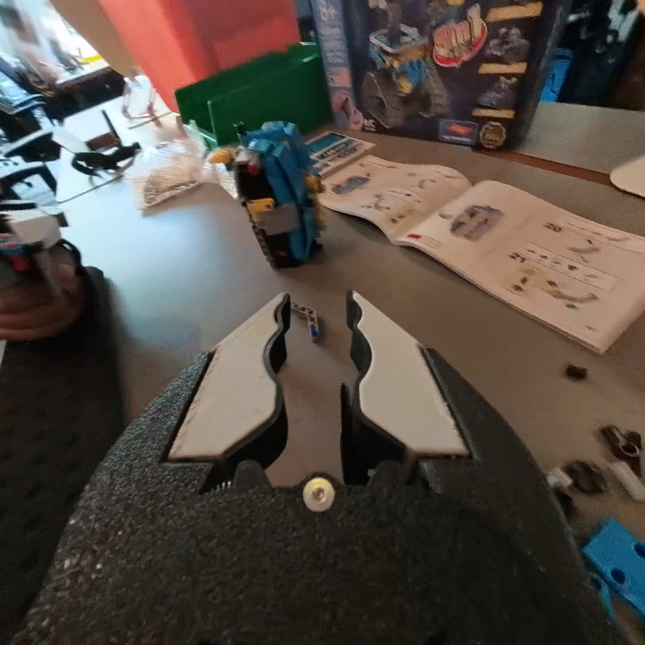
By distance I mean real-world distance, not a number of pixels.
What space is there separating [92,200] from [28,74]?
378.7 cm

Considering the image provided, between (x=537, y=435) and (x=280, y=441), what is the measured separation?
0.17 m

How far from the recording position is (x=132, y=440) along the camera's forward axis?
0.07 meters

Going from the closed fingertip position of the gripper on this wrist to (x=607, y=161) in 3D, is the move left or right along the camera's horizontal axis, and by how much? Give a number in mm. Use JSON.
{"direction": "right", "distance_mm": 316}

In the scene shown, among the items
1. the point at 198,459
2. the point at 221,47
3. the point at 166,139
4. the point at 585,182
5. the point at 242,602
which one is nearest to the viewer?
the point at 242,602

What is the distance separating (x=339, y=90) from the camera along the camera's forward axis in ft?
1.51

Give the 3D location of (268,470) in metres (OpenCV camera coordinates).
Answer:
(-0.035, 0.097, 0.177)

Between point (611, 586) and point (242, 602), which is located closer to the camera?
point (242, 602)

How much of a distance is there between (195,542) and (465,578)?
4.4cm

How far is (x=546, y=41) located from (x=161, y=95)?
0.95m

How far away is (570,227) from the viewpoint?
0.24 metres

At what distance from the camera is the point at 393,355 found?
90 millimetres

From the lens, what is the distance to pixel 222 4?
1.678ft

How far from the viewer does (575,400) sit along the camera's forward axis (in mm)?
166

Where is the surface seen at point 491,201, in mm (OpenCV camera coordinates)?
(172, -123, 276)

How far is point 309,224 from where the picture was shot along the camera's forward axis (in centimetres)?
25.3

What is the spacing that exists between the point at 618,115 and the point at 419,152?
248 mm

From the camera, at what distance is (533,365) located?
7.22 inches

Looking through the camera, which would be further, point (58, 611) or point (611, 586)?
point (611, 586)

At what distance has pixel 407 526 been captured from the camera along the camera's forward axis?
0.05m

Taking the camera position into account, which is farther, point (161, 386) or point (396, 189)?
point (396, 189)

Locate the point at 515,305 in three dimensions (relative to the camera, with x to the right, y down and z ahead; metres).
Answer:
(0.150, -0.013, 0.210)

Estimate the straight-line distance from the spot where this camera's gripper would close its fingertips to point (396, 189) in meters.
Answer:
0.24

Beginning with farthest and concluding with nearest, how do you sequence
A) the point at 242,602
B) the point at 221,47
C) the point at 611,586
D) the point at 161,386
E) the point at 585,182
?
the point at 221,47 → the point at 585,182 → the point at 161,386 → the point at 611,586 → the point at 242,602

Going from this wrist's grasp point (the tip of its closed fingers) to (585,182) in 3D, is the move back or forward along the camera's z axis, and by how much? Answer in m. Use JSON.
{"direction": "forward", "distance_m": 0.133}

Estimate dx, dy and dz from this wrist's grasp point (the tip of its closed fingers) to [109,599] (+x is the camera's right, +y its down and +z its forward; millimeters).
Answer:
(-30, 56, -112)

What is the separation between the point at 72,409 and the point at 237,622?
0.25 metres
